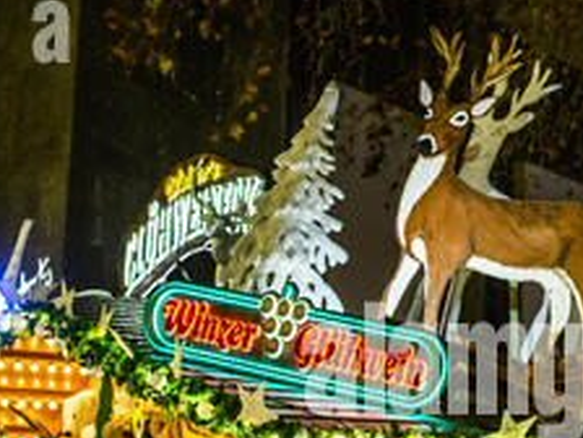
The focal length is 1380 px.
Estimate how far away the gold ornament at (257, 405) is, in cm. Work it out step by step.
Edges: (257, 385), (257, 426)
True size: about 29.5 cm
Size in the image = 426 - 385 = 41 px
Depth = focal length * true size / size in the image = 1380 * 29.5 / 41 = 992.9 cm
